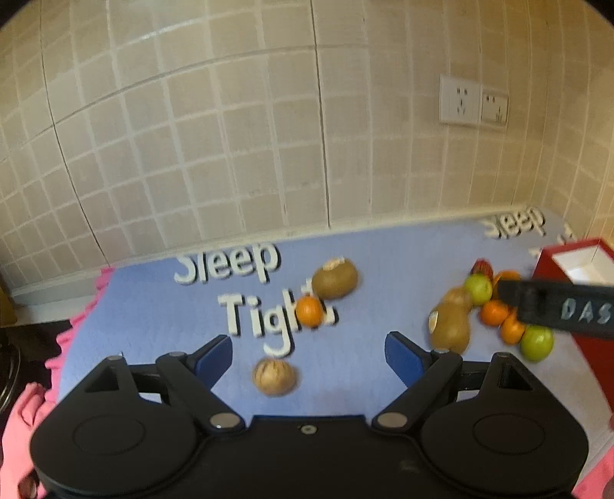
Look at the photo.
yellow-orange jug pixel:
Not in this picture.
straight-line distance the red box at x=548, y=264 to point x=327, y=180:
394 mm.
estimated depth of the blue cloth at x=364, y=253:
467 mm.
